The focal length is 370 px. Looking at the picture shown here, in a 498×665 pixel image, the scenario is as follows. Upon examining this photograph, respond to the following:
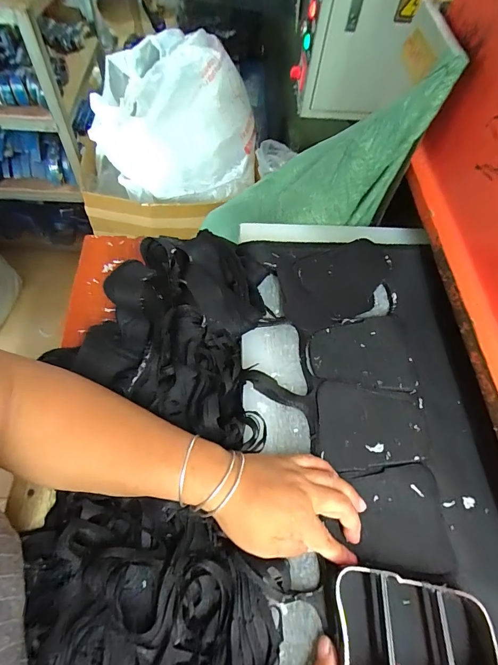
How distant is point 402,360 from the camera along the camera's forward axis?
1.473ft

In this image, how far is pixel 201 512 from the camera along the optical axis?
32.6 cm

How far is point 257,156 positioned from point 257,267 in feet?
2.83

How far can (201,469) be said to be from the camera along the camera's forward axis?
0.33 meters

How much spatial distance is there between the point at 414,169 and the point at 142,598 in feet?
2.00

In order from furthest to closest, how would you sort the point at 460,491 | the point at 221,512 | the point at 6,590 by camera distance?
the point at 460,491
the point at 221,512
the point at 6,590

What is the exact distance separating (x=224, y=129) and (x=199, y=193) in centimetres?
21.0

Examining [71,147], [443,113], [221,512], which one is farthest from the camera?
[71,147]

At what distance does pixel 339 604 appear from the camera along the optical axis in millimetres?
312

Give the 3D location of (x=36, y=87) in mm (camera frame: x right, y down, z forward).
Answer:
(-565, -652, 986)

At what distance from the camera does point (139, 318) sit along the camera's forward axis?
1.354 feet

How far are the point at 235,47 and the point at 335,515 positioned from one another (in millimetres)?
2148

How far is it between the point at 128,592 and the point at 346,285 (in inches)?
16.26

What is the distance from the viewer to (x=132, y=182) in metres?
1.13

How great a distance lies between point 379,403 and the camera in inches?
16.91

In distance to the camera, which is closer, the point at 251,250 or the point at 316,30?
the point at 251,250

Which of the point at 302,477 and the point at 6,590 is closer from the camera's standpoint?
the point at 6,590

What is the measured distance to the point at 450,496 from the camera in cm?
38.0

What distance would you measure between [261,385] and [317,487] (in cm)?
11.6

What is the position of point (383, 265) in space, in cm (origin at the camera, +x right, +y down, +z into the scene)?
(18.7, -9.3, 51.6)

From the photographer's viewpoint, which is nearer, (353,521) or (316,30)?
(353,521)

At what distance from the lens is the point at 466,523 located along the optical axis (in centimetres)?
37.0

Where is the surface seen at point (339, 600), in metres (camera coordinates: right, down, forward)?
(0.076, 0.227, 0.313)
